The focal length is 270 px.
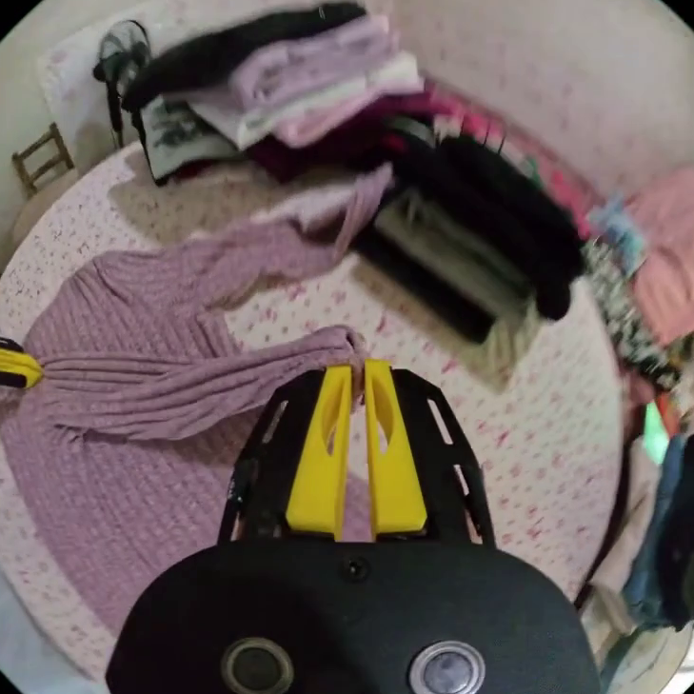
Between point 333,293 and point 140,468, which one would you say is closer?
point 140,468

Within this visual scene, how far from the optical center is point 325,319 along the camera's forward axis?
11.27 inches

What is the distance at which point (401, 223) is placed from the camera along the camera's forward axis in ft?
0.878

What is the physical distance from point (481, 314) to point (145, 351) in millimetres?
371

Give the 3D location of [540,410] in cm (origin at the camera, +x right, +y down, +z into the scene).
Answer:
(25.6, 8.0, 29.0)

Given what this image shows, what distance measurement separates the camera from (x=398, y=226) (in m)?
0.269

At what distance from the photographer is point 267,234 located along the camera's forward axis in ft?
1.029

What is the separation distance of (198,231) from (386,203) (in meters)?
0.244

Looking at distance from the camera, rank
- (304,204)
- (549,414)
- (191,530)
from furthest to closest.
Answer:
1. (304,204)
2. (549,414)
3. (191,530)

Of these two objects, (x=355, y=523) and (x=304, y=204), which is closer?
(x=355, y=523)

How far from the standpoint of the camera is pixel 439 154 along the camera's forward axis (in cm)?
21.7

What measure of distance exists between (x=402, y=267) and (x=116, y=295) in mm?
344

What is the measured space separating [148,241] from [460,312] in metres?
0.419

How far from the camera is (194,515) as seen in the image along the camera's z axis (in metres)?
0.181

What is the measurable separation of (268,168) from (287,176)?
1.25 inches

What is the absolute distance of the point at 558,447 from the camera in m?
0.273

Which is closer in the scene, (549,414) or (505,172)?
(505,172)

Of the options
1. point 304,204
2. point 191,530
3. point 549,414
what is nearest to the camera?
point 191,530

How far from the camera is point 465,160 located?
0.202 m

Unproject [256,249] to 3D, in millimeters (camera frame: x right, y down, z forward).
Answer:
(-109, -118, 303)

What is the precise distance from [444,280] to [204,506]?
0.333m

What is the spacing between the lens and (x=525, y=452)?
0.264m

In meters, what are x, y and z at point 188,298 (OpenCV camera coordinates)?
(-0.170, -0.054, 0.258)
